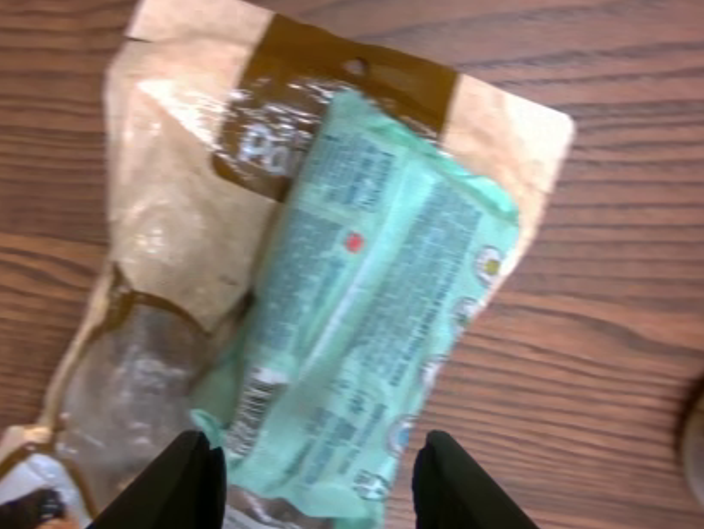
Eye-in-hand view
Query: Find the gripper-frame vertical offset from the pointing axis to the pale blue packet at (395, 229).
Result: 1.3 cm up.
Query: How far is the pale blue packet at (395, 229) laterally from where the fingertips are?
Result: 2.7 cm to the right.
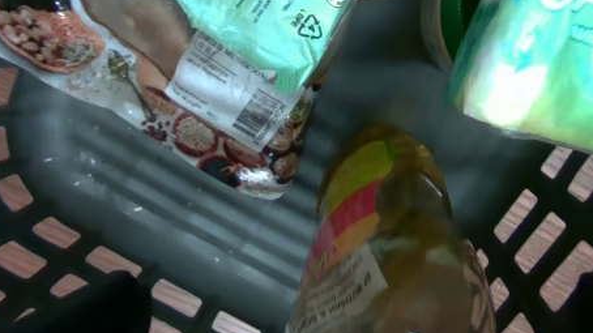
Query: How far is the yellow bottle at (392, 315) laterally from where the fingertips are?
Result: 1.1 cm to the right.
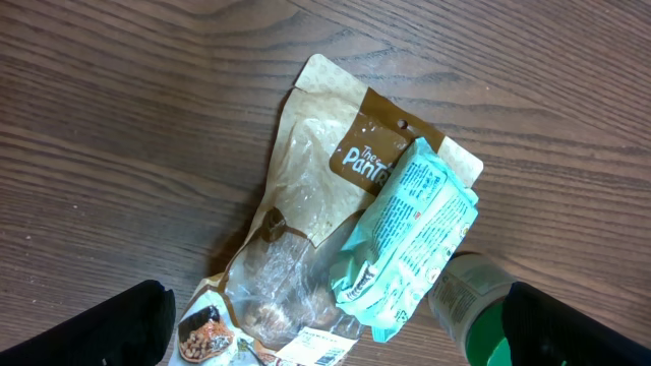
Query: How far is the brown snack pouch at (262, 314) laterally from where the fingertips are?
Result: 4.3 cm to the left.
